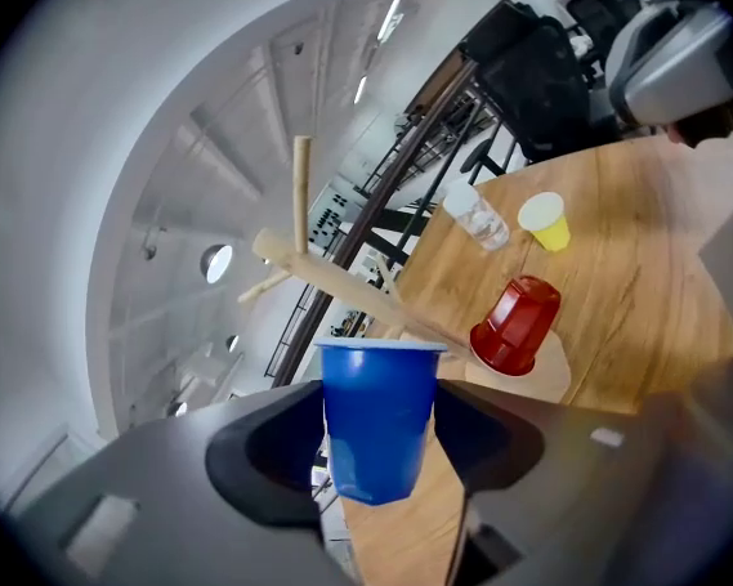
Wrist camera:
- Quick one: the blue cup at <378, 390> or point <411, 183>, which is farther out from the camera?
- Looks like point <411, 183>.
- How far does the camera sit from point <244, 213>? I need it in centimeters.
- It's roughly 490.7 cm from the lens.
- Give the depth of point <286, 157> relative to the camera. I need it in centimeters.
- The camera is 503.4 cm from point <286, 157>.
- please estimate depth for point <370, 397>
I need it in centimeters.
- It's 7.2 cm away.
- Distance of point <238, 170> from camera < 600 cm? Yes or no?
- Yes
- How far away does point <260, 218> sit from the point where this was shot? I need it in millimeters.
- About 5679 mm from the camera.
